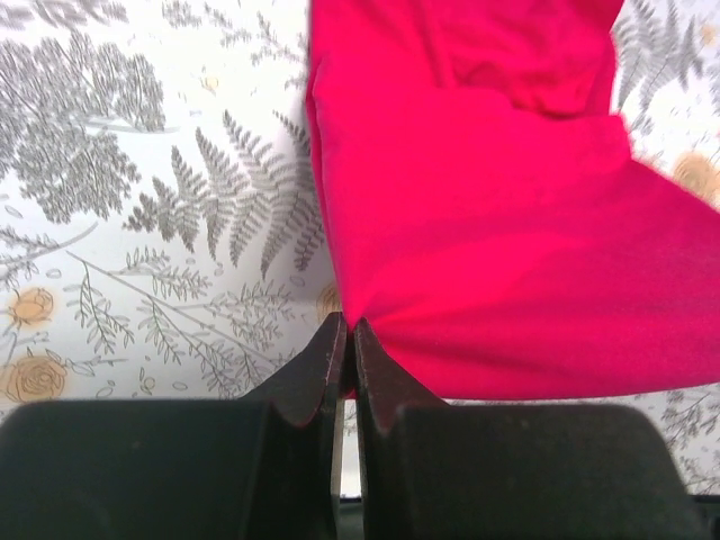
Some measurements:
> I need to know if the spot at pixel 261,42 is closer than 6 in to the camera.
No
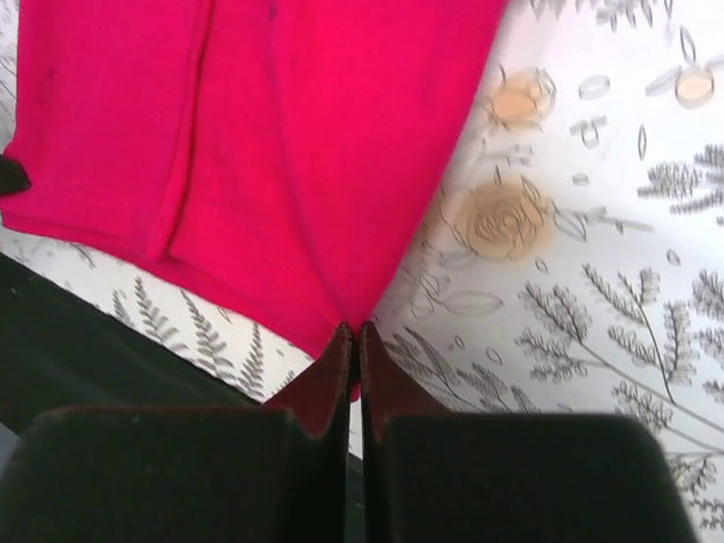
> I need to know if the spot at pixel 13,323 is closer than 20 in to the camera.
Yes
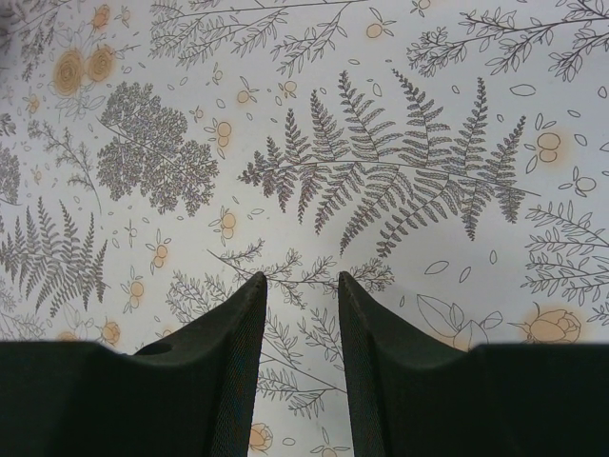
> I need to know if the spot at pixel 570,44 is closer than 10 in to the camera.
Yes
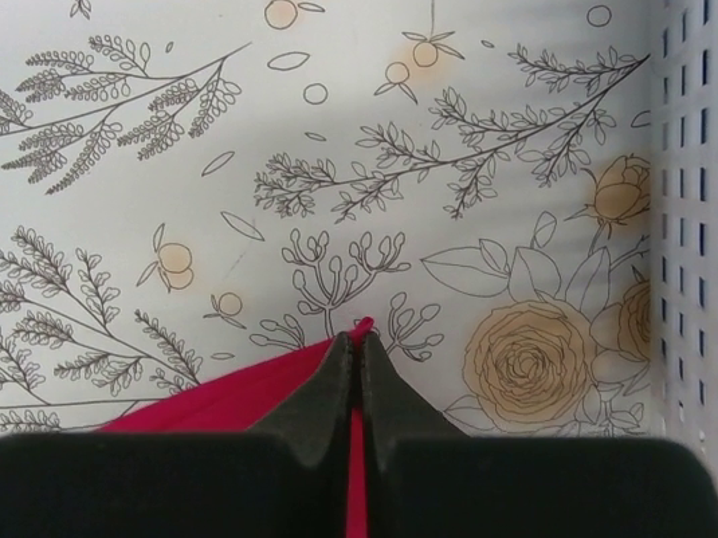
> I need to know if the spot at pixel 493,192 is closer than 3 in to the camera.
No
